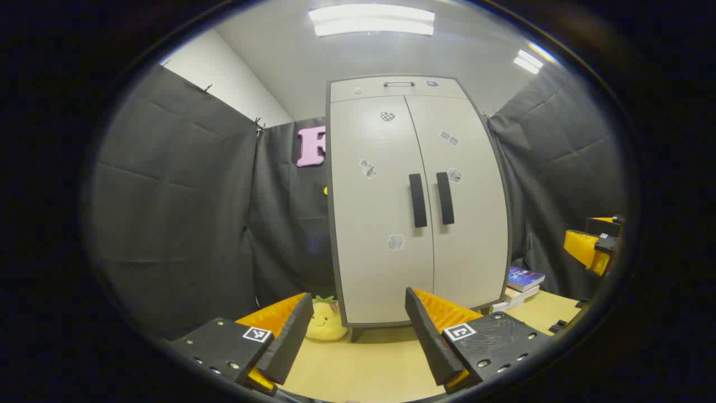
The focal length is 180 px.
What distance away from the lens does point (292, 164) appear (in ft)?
4.042

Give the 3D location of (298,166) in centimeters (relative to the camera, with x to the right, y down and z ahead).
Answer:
(-42.4, -32.1, 123.7)

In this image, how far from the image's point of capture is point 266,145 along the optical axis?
1259 mm

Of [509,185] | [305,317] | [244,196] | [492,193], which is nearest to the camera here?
[305,317]

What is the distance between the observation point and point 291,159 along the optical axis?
1.246 m

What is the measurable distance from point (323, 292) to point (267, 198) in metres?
0.865

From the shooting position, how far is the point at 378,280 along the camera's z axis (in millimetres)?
486

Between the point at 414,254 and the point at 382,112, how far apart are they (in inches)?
21.30

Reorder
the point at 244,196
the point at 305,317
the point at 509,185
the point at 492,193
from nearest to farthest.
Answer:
the point at 305,317 < the point at 492,193 < the point at 509,185 < the point at 244,196

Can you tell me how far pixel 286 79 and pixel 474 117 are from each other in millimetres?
2930

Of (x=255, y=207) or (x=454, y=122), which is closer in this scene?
(x=454, y=122)

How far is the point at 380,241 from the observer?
50.1 cm

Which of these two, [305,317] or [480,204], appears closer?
[305,317]

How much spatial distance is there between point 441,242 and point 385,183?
0.832 ft

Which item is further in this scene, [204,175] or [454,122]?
[204,175]

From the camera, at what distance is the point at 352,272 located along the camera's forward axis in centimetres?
50.4

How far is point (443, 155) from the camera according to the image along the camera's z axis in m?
0.488

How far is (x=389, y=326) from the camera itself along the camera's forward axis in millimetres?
455

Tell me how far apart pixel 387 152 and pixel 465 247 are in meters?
0.402

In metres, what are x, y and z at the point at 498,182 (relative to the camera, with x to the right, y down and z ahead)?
(0.442, -0.079, 0.429)

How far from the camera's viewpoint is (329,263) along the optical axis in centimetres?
115.0

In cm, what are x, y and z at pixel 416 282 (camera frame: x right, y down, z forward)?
(17.4, 25.7, 45.9)

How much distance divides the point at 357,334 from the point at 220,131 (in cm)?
155.6
